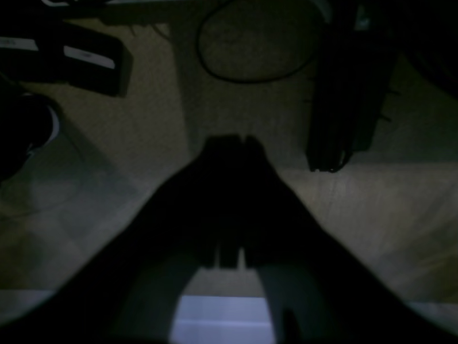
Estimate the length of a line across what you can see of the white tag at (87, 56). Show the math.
Actual size ≈ 10.4 cm
Edges: (63, 50), (115, 64)
Size in pixels = sqrt((115 - 63)^2 + (64 - 50)^2) = 54 px
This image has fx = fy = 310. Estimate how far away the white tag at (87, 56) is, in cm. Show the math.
Depth = focal length * actual size / size in pixels = 310 * 10.4 / 54 = 59.7 cm
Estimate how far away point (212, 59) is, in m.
0.630
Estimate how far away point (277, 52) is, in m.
0.610
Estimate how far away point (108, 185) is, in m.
0.866
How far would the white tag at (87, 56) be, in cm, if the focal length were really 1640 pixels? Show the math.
Depth = focal length * actual size / size in pixels = 1640 * 10.4 / 54 = 315.9 cm
